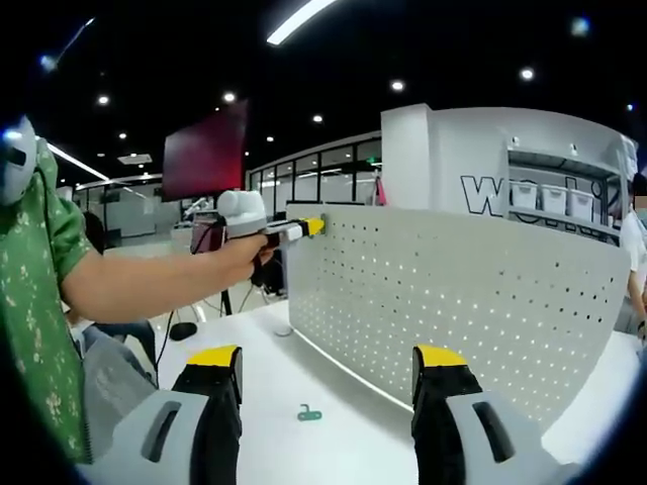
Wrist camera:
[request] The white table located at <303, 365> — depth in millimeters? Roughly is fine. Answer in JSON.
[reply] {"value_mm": 464}
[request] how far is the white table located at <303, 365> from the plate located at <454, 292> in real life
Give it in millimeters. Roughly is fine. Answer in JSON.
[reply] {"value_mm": 385}
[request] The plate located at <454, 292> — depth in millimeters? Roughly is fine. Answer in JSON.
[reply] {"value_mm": 252}
